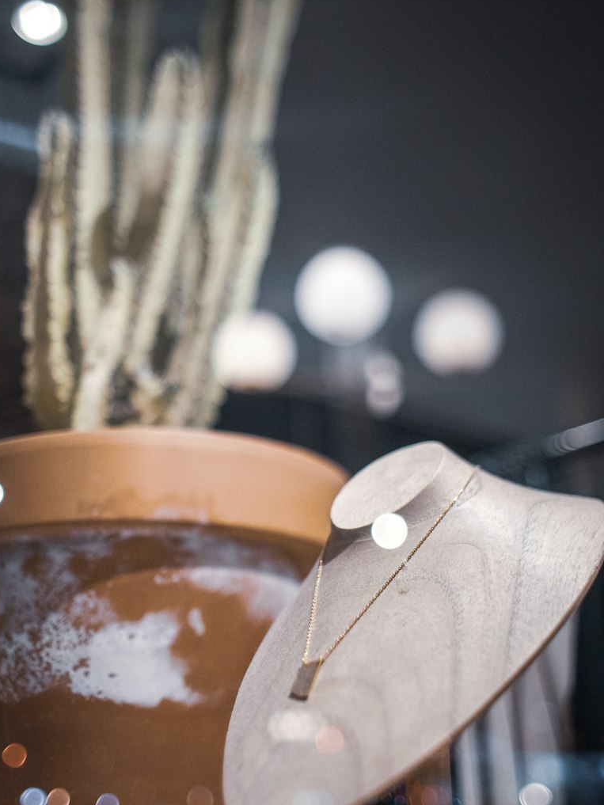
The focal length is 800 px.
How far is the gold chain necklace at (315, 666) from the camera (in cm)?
39.5
